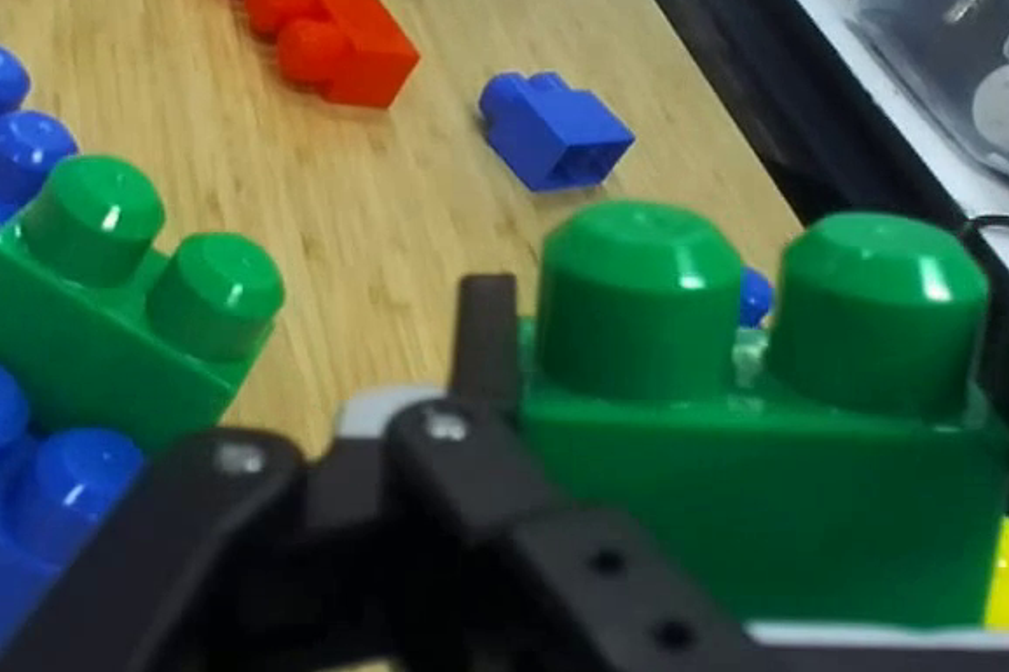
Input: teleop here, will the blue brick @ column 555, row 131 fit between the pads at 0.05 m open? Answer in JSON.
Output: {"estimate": false}
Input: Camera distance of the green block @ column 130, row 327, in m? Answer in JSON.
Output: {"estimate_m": 0.275}
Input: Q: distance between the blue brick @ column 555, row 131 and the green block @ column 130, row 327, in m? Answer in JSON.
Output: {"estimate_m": 0.335}
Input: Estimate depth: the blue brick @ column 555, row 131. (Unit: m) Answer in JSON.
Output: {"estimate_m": 0.591}
